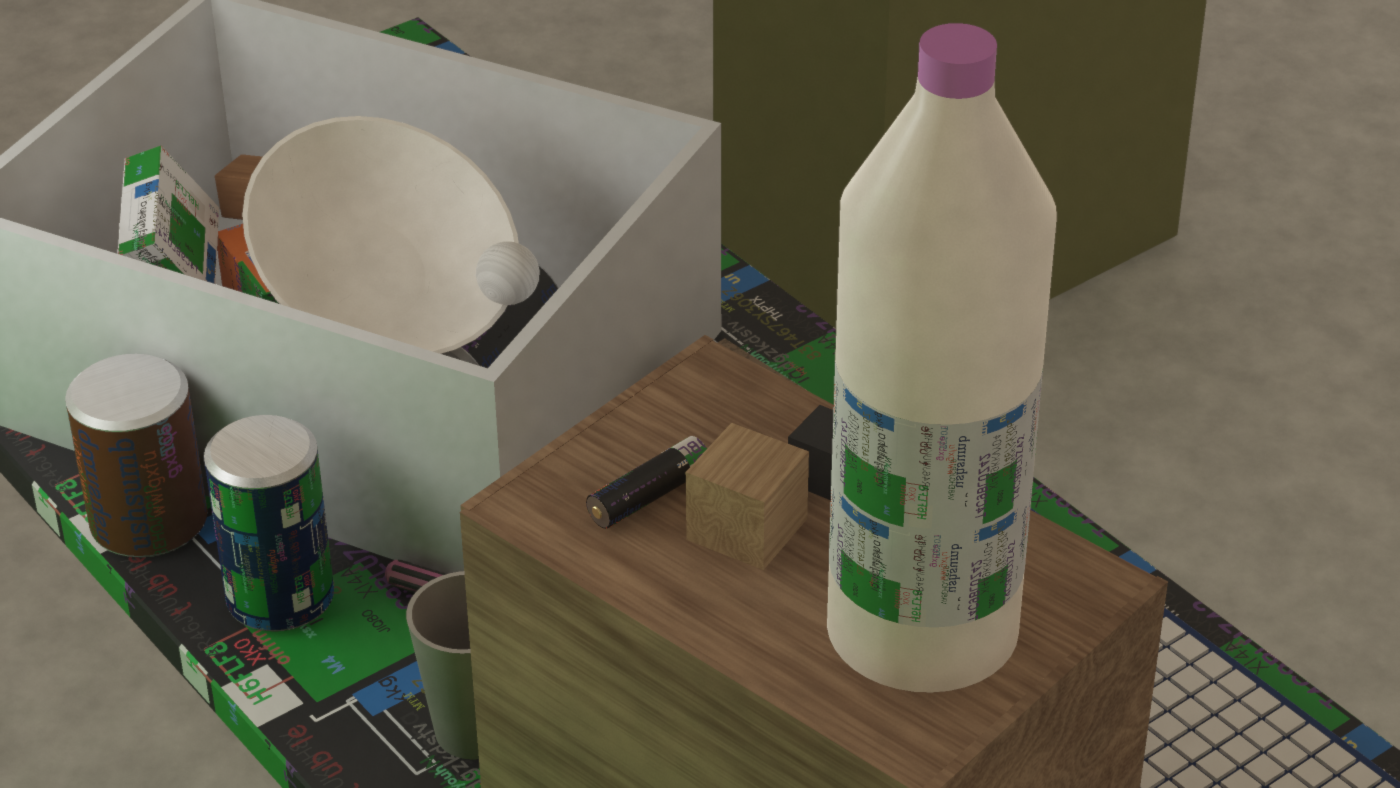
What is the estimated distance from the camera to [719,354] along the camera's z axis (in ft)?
4.733

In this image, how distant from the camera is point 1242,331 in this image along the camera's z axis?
342.0 cm

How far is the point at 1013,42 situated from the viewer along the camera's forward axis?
3.164 meters

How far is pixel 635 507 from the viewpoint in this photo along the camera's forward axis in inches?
52.62

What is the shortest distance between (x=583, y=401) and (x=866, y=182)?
2.090ft

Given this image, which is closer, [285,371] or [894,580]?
[894,580]

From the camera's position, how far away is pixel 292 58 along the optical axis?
6.390 ft

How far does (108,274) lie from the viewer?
171.0 cm

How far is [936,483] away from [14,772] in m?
1.894

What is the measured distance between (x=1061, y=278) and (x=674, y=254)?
171.4 centimetres

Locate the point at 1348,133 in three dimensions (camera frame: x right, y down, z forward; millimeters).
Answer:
(871, -350, 3758)

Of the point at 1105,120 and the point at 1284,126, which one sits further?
the point at 1284,126

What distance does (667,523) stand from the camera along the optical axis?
4.398 feet

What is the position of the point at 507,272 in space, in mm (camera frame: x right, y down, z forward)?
(-119, -75, 1732)

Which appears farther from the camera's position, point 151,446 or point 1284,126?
point 1284,126

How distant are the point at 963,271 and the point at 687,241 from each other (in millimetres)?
729

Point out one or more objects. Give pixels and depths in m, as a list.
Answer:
- block (747,495): 1.292 m
- battery (644,483): 1.338 m

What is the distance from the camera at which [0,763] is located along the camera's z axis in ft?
9.401
